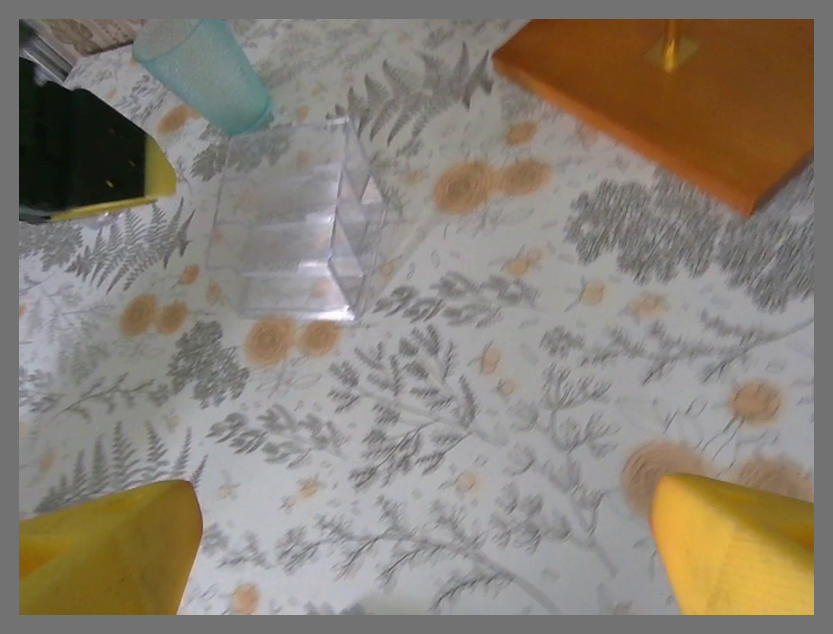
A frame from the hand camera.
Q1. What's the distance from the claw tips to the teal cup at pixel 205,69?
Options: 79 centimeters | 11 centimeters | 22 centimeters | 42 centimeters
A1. 42 centimeters

